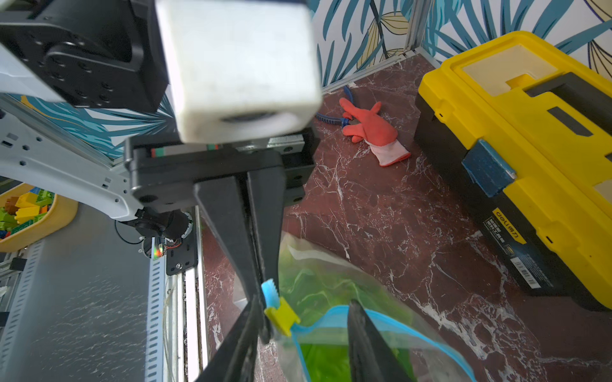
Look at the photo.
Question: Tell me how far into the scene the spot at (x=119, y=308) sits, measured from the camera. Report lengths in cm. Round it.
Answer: Approximately 47 centimetres.

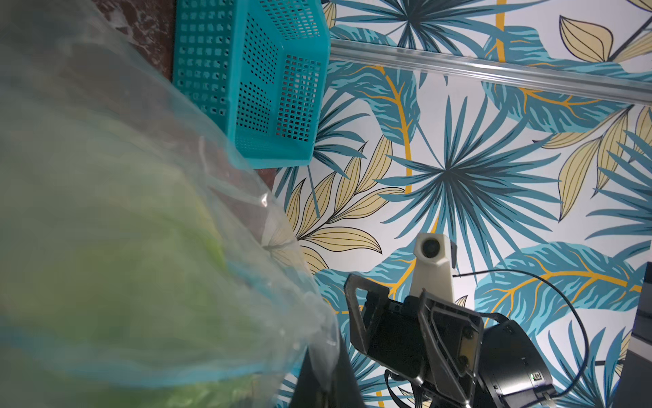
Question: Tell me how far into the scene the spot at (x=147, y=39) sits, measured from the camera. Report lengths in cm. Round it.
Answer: Approximately 23 centimetres.

